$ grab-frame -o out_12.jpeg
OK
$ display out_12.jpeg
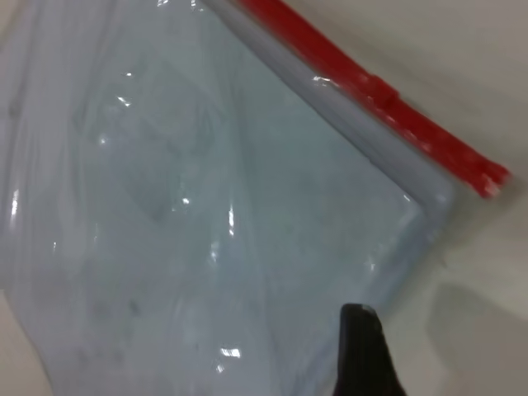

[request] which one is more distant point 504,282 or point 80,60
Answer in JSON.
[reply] {"result": "point 80,60"}
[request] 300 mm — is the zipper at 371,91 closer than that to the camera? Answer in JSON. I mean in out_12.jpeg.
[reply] {"result": true}
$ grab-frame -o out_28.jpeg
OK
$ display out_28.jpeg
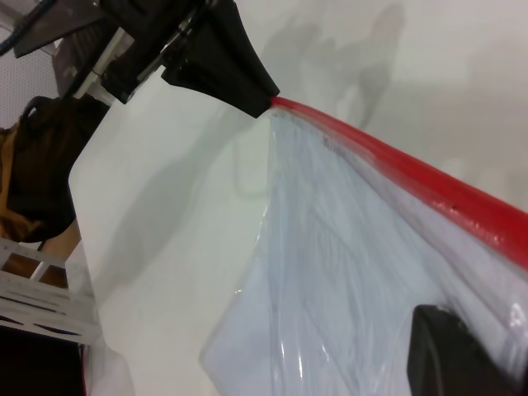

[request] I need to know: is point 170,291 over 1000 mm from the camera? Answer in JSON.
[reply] {"result": false}
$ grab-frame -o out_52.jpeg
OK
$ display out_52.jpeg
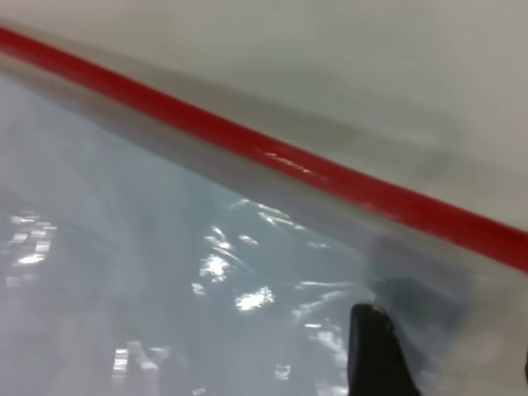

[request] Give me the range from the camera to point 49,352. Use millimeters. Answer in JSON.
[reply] {"result_mm": 184}
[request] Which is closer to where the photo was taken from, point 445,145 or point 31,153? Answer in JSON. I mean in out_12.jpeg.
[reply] {"result": "point 445,145"}
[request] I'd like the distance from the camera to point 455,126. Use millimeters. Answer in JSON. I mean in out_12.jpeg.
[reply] {"result_mm": 179}
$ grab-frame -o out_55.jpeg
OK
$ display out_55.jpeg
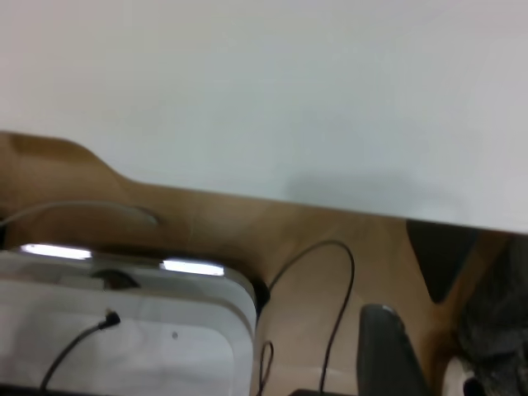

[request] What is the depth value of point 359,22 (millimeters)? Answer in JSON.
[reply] {"result_mm": 377}
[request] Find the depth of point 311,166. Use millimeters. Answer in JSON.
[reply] {"result_mm": 389}
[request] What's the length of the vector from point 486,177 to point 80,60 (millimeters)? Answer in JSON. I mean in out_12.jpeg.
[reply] {"result_mm": 236}
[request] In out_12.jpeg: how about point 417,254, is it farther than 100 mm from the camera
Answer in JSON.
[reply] {"result": true}
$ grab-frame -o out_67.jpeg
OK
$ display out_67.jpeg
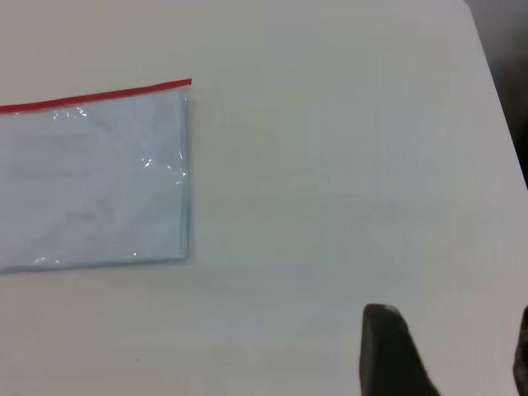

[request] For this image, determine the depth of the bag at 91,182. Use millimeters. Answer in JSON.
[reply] {"result_mm": 561}
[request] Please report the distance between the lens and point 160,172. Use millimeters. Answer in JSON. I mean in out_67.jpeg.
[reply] {"result_mm": 566}
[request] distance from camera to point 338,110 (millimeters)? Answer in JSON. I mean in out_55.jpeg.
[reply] {"result_mm": 384}
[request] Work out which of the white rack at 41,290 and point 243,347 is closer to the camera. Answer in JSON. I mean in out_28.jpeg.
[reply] {"result": "point 243,347"}
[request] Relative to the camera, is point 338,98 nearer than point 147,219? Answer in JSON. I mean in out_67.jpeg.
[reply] {"result": false}
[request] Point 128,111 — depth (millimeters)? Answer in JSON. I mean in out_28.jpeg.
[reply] {"result_mm": 725}
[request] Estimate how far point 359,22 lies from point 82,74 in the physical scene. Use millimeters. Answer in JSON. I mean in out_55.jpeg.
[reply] {"result_mm": 212}
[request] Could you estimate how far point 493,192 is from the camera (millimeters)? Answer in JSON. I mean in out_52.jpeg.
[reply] {"result_mm": 158}
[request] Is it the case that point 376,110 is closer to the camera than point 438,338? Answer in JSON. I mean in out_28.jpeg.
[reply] {"result": false}
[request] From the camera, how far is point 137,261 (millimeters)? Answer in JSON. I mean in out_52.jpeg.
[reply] {"result_mm": 180}
